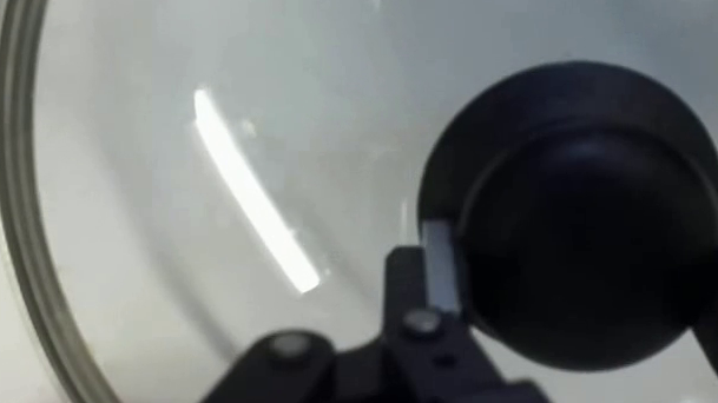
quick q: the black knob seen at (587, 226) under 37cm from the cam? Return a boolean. True
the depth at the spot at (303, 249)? That's 0.290m.
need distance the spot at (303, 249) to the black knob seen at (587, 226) About 0.153m, straight-line.
